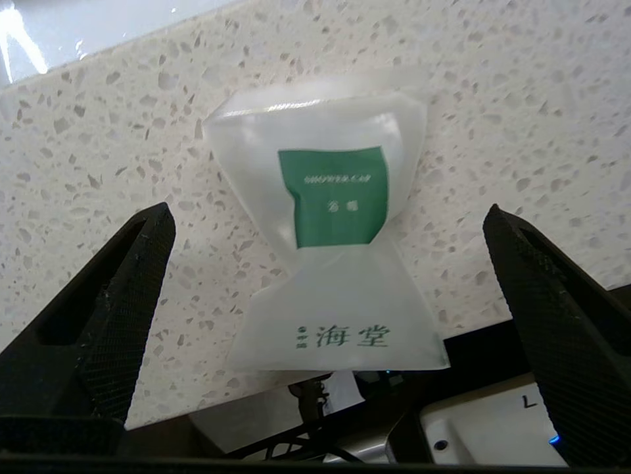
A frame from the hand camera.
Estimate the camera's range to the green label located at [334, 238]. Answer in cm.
10.7
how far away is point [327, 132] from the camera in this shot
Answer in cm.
11.8
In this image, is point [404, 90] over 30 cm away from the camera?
No
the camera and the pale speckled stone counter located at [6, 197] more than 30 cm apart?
No
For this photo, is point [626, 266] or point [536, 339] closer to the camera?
point [536, 339]
